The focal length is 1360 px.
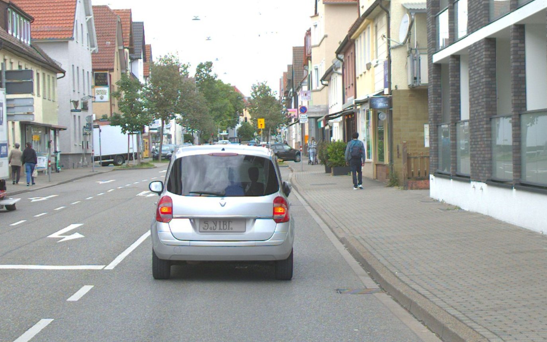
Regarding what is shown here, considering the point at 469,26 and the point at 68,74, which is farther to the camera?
the point at 68,74

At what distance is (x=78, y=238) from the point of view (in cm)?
2228

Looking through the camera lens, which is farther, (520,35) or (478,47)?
(478,47)

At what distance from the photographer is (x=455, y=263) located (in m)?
16.6

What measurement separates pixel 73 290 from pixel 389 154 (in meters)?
34.2

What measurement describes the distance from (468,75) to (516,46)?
3763 mm

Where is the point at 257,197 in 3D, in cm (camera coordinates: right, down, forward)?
(-18, 29, 1506)

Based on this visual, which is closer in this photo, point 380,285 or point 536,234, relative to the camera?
point 380,285

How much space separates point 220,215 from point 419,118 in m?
27.7

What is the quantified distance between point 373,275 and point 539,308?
502 cm

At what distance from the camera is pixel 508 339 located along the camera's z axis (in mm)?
9772

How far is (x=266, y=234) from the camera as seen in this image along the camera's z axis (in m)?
15.0

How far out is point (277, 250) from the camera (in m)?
14.9

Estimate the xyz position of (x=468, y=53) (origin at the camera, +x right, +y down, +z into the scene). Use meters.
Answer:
(4.20, -2.53, 29.53)

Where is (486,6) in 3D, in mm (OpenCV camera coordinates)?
(4100, -3164, 26439)

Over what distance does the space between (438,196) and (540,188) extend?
1263cm

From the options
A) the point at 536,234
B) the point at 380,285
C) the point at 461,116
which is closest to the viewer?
the point at 380,285

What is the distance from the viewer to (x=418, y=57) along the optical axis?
138ft

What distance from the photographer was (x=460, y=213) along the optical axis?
2711cm

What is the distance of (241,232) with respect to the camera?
591 inches

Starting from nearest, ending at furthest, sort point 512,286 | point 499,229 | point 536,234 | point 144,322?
point 144,322, point 512,286, point 536,234, point 499,229

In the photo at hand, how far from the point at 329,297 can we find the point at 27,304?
124 inches

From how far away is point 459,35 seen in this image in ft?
98.2
